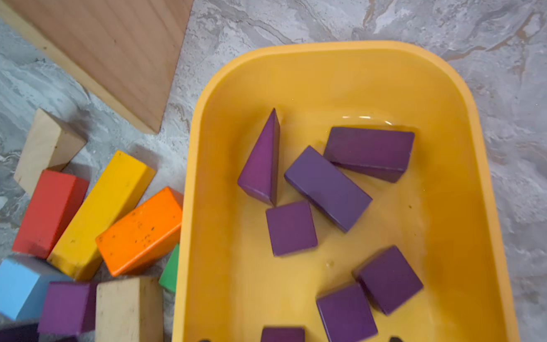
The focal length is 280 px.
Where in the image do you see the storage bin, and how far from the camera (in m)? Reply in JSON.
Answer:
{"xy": [224, 254], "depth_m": 0.189}

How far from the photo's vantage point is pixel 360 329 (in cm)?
15.5

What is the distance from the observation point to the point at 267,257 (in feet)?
0.667

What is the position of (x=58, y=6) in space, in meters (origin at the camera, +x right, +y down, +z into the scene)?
(-0.107, -0.076, 0.156)

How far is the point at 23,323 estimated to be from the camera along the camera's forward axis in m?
0.205

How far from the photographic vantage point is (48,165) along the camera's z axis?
9.41 inches

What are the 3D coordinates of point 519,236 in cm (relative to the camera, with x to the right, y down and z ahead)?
(17.9, 4.4, 18.7)

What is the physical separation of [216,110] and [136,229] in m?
0.093

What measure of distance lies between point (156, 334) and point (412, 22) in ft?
1.025

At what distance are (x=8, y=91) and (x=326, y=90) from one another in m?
0.291

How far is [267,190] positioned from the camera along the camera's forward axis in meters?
0.189

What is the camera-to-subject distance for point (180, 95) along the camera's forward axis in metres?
0.259

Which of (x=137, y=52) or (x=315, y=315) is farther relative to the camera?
(x=137, y=52)

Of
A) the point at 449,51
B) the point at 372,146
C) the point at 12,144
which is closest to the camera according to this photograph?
the point at 372,146

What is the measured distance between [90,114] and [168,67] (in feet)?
0.262

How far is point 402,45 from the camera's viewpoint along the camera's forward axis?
0.170 m

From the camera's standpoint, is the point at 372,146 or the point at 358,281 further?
the point at 372,146

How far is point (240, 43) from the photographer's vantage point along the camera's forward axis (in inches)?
10.58
